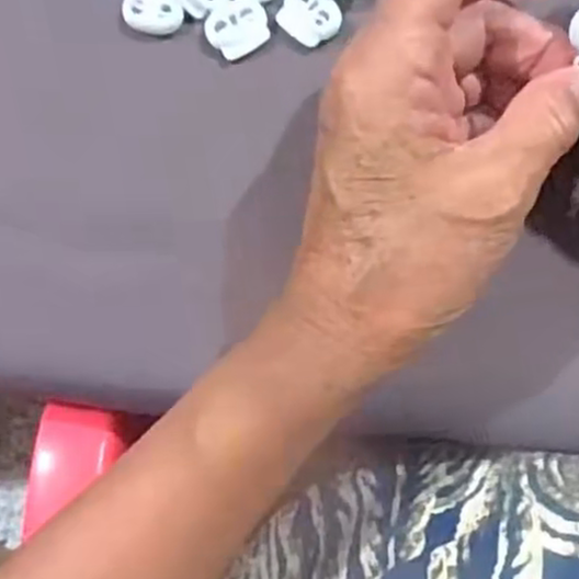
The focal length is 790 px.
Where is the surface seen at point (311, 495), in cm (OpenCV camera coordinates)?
(0.9, 8.2, 31.4)

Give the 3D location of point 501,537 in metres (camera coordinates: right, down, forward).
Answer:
(0.069, 0.081, 0.250)

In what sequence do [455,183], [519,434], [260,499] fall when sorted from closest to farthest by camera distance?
[455,183], [260,499], [519,434]

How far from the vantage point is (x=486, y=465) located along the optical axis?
0.279 m

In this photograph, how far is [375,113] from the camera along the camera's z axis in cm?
20.8

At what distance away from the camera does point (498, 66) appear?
240mm

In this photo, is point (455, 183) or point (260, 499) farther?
point (260, 499)

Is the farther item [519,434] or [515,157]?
[519,434]

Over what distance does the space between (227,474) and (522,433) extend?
0.103 m

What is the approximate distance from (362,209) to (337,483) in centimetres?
14.0

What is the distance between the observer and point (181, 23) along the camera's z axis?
0.968 feet

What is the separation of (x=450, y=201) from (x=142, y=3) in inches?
6.02

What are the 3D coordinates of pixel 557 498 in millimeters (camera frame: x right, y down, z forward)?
(90, 70, 256)

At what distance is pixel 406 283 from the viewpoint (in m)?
0.207

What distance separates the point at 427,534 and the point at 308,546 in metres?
0.055

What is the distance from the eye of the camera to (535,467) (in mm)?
270

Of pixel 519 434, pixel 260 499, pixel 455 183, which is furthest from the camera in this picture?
pixel 519 434

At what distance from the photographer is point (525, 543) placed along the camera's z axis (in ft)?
0.809

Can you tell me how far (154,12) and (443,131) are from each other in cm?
13.2

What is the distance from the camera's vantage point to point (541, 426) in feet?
0.856

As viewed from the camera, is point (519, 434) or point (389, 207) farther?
point (519, 434)

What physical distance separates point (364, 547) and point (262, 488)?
2.68 inches

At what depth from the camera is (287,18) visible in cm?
28.5
